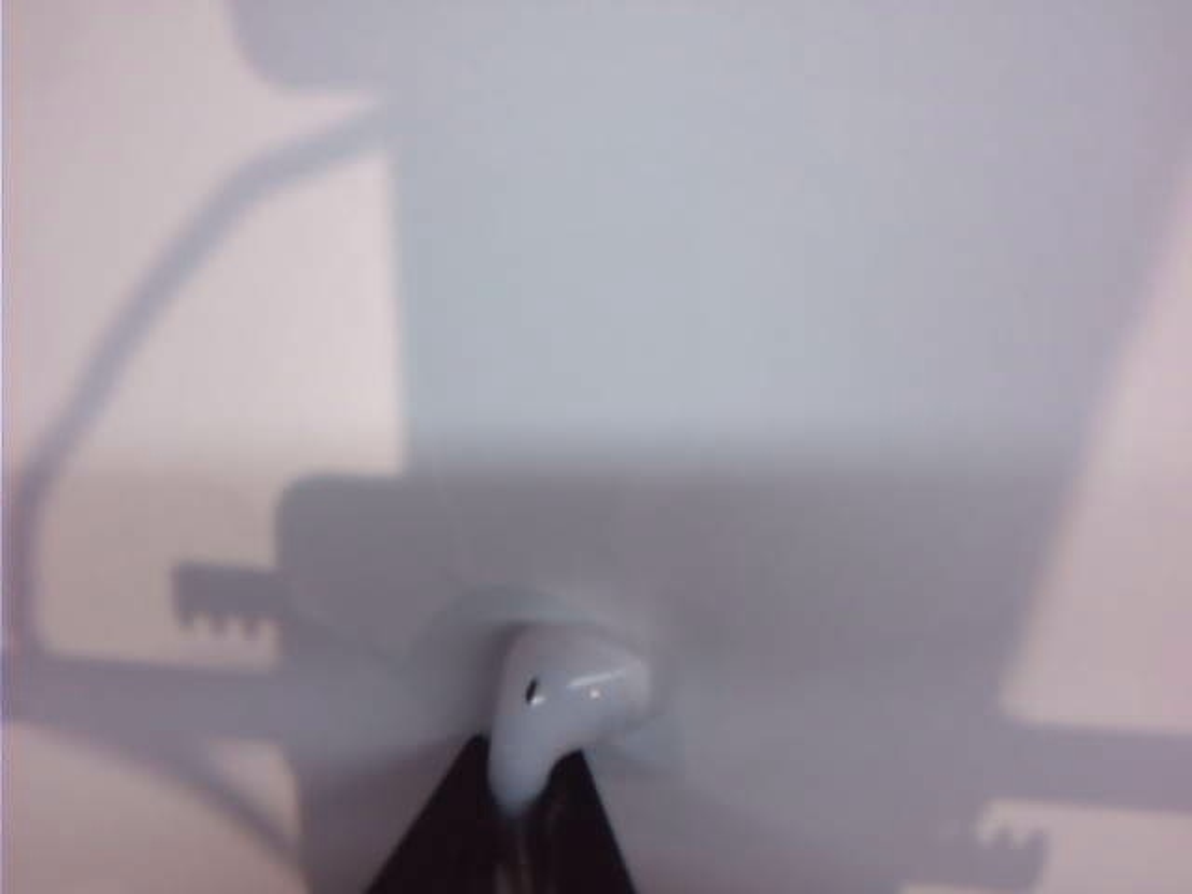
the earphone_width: 0.7 inches.
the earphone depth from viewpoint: 3.5 inches.
